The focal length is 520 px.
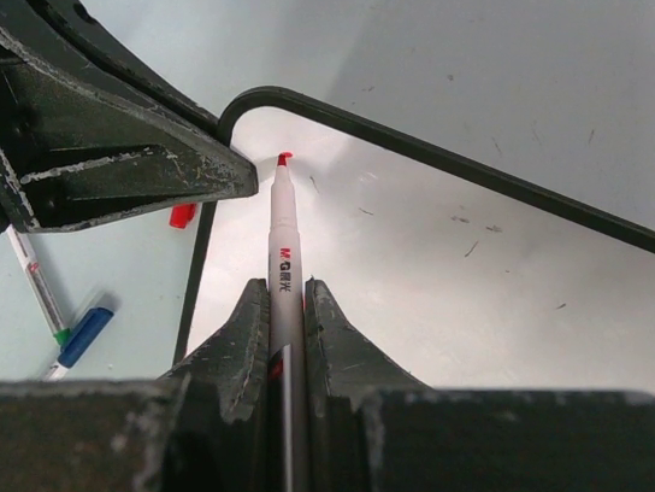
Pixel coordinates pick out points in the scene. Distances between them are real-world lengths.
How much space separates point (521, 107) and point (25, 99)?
1.036ft

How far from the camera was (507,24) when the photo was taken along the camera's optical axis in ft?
1.230

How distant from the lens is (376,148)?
0.173m

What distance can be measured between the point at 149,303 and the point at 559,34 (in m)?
0.342

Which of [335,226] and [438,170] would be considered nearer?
[438,170]

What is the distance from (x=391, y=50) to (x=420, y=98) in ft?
0.133

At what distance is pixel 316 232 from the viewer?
0.202 metres

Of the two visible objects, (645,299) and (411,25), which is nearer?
(645,299)

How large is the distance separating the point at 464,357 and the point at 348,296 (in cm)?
5.5

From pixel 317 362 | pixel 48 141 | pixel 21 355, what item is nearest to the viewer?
pixel 317 362

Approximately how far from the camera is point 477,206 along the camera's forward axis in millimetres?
177

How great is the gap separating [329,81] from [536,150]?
0.150 m

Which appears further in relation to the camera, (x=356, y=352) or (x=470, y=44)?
(x=470, y=44)

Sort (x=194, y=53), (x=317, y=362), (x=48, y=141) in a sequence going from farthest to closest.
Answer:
1. (x=194, y=53)
2. (x=48, y=141)
3. (x=317, y=362)

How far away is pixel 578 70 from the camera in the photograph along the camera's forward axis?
14.73 inches

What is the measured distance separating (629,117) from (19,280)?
0.430 metres

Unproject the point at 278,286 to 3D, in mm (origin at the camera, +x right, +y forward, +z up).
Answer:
(-13, 132, -10)

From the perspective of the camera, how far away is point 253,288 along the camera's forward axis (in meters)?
0.132

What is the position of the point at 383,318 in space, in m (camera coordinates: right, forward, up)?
(0.023, 0.217, -0.030)

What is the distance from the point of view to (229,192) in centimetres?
18.8

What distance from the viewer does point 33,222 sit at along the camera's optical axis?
0.576ft

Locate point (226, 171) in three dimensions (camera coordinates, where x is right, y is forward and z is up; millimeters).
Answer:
(-36, 182, 26)

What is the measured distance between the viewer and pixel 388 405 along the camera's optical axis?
1.34 inches
